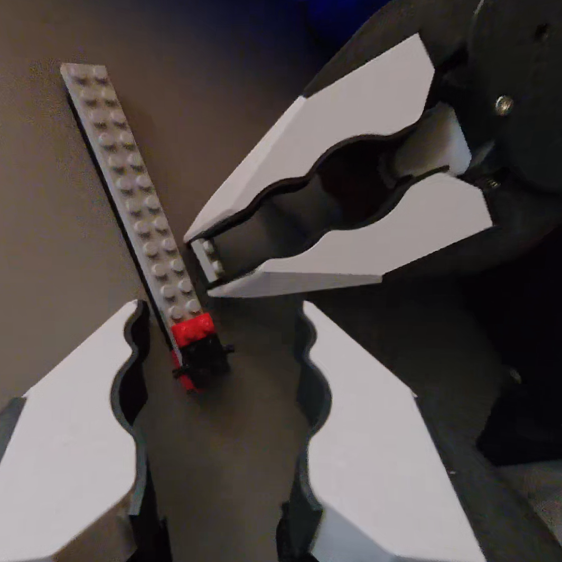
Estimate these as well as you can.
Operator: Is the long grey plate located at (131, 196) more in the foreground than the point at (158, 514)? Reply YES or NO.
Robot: NO
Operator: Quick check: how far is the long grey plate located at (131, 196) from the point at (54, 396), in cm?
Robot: distance from the long grey plate located at (131, 196) to the point at (54, 396) is roughly 8.7 cm
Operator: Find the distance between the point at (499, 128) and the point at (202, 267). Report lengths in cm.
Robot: Between the point at (499, 128) and the point at (202, 267), the distance is 11.1 cm.
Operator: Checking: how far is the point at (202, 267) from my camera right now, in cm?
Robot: The estimated depth of the point at (202, 267) from the camera is 17.2 cm.
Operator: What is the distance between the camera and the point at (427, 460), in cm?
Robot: The z-distance from the camera to the point at (427, 460) is 7.8 cm.
